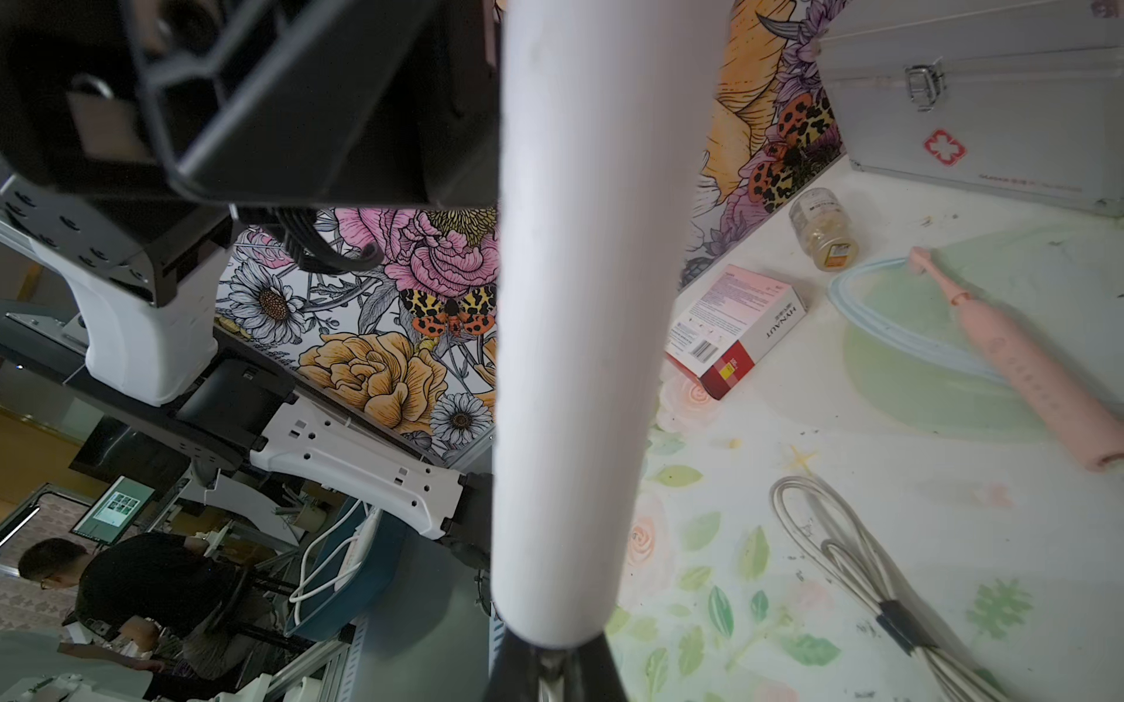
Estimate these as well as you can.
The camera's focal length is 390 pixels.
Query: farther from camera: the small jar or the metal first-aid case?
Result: small jar
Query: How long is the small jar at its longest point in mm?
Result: 95
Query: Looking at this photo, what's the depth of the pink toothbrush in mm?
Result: 290
